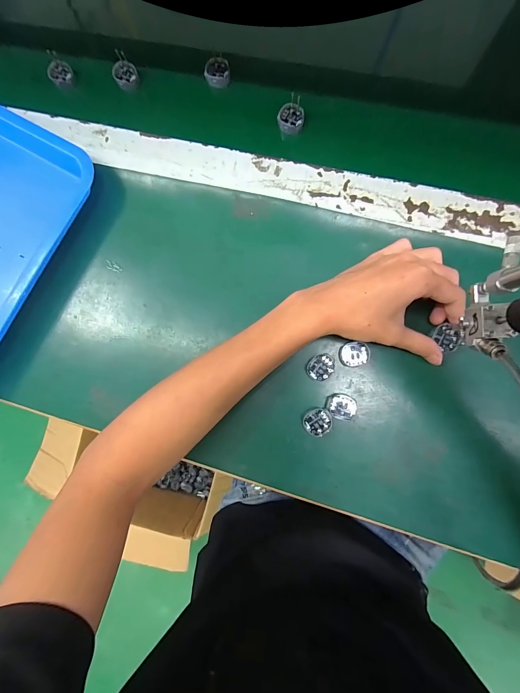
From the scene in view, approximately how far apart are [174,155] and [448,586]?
141.8 cm

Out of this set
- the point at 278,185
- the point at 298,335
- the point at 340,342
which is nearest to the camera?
the point at 298,335

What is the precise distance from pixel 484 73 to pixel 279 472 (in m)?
0.76

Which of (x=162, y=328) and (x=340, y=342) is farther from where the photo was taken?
(x=162, y=328)

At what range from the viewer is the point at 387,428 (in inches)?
11.78

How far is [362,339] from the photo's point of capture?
27.4cm

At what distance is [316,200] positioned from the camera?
0.32 m

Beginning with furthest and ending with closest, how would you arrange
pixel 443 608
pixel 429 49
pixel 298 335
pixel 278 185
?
pixel 443 608 > pixel 429 49 > pixel 278 185 > pixel 298 335

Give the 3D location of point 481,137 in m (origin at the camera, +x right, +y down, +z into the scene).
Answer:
(0.235, -0.222, 0.319)

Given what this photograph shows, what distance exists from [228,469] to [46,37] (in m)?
0.68

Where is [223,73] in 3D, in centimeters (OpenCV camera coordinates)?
(-4.3, -32.0, 35.1)

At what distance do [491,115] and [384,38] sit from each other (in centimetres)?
58.3

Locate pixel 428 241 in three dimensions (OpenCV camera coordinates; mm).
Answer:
(171, -107, 305)

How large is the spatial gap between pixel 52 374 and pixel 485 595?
4.398 feet

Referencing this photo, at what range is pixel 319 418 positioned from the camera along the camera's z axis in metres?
0.30

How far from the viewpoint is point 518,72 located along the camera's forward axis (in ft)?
1.62

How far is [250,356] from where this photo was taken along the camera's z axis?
0.871ft

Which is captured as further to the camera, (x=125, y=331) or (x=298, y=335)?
(x=125, y=331)

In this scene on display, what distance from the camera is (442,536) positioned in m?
0.28

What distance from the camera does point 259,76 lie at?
875mm

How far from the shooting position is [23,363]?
1.137 feet

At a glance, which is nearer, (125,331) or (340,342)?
(340,342)

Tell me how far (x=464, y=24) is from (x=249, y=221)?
860 millimetres
